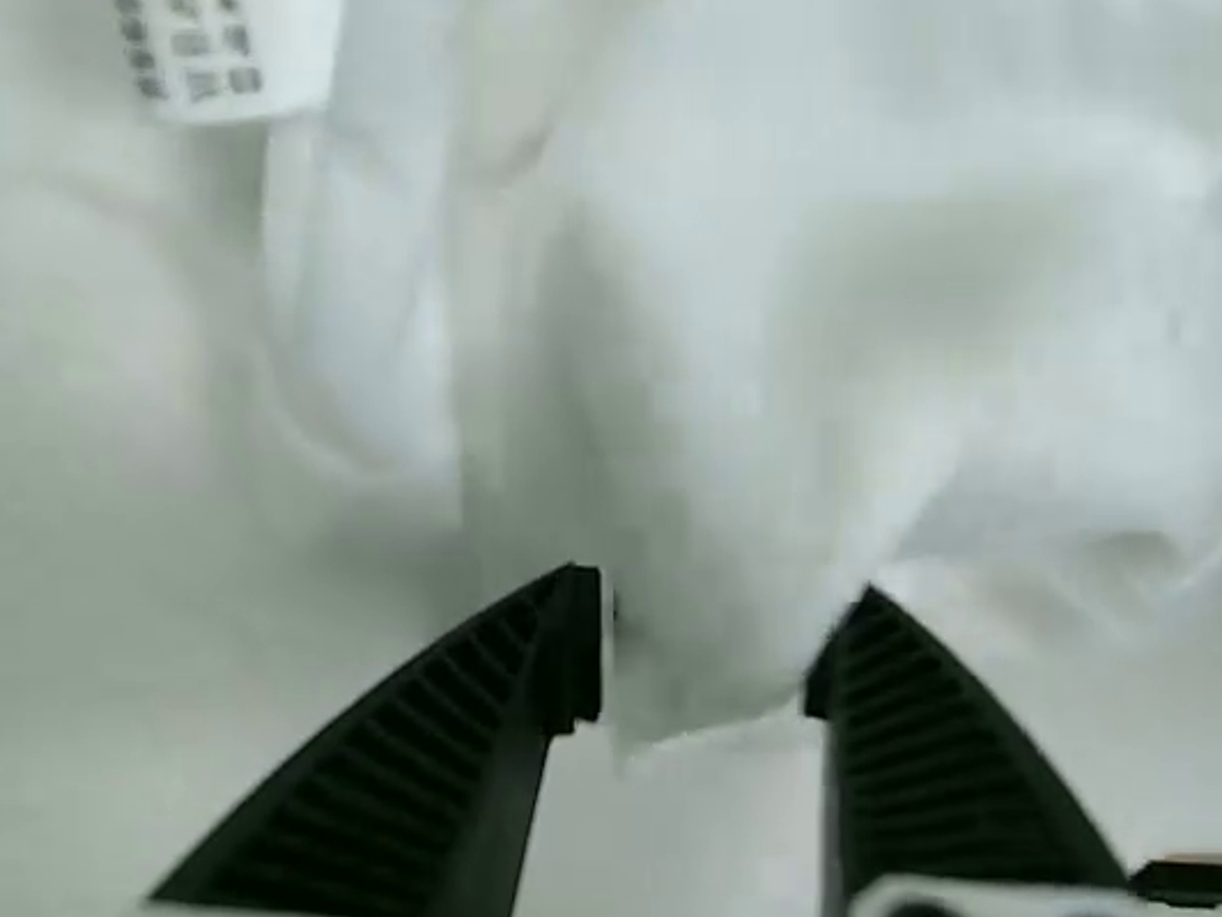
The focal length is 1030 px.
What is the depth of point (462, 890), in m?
0.086
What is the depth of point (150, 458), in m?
0.133
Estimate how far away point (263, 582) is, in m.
0.145
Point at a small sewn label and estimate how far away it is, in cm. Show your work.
Position in the image: (228, 31)
Edge pixels: (117, 30), (335, 33)
Apparent size = sqrt((335 - 117)^2 + (33 - 30)^2) = 218 px
True size: about 2.1 cm
Depth = focal length * true size / apparent size = 1030 * 2.1 / 218 = 9.9 cm
